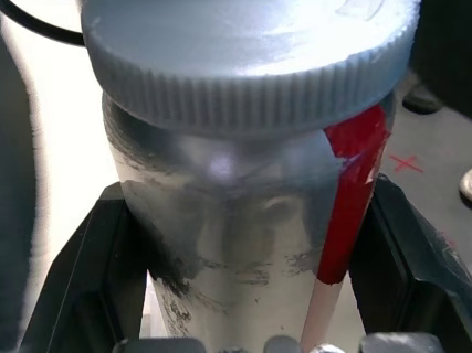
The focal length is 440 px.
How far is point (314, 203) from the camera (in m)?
0.083
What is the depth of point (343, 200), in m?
0.087
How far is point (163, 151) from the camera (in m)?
0.080
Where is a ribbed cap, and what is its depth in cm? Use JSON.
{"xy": [234, 34], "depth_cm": 7.2}
